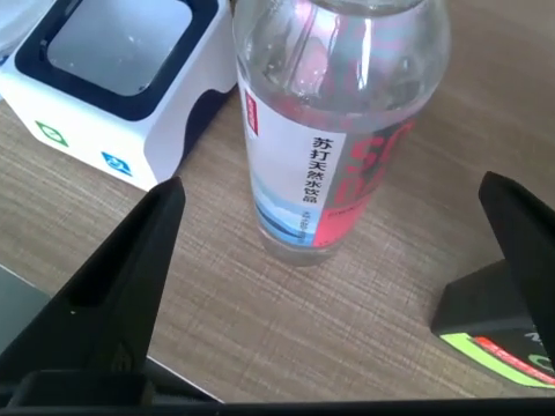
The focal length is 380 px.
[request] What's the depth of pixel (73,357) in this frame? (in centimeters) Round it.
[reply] 7 centimeters
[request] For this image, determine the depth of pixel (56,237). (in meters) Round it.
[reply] 0.24 meters
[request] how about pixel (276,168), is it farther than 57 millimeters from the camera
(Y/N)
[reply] Y
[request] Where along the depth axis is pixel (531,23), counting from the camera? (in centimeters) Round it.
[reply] 29 centimeters
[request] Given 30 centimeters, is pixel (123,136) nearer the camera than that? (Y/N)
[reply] Y
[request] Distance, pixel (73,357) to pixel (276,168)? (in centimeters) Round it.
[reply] 8 centimeters
